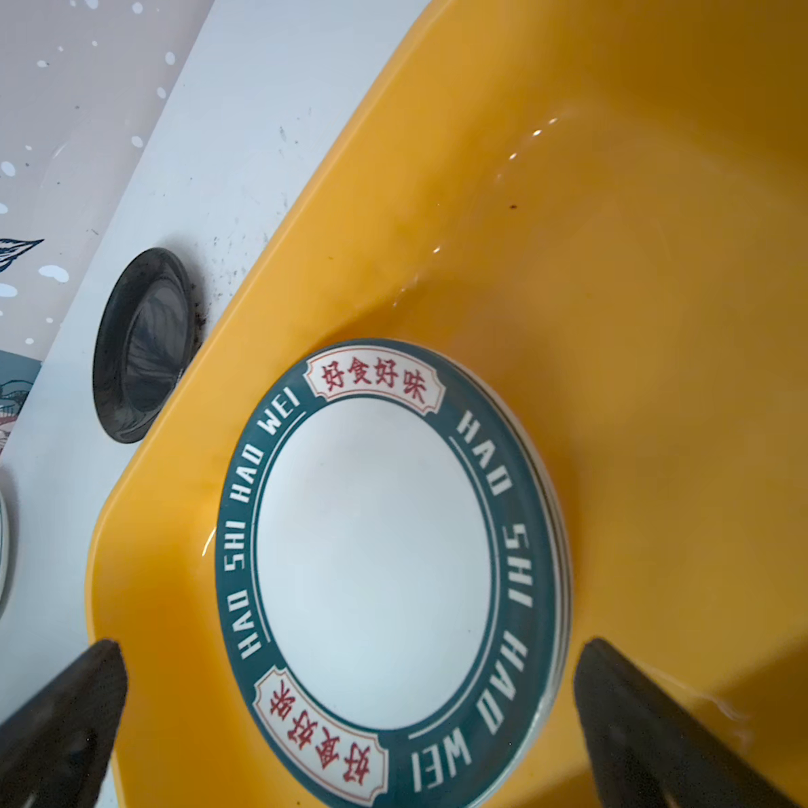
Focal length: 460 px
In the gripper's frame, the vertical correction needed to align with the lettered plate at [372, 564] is 70 mm down.
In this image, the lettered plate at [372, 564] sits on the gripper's right.
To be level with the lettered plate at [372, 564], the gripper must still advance 94 mm.
